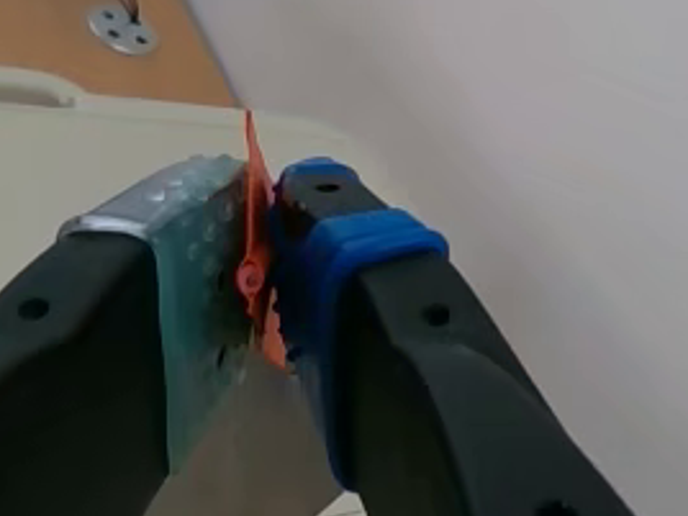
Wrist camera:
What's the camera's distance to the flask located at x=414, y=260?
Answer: not in frame
Less than 0.29 m between the lens and the orange handle located at x=250, y=240? (yes/no)
Answer: yes
Depth estimate for the point at x=560, y=275, please.
Answer: 0.742 m
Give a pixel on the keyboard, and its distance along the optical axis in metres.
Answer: keyboard not visible
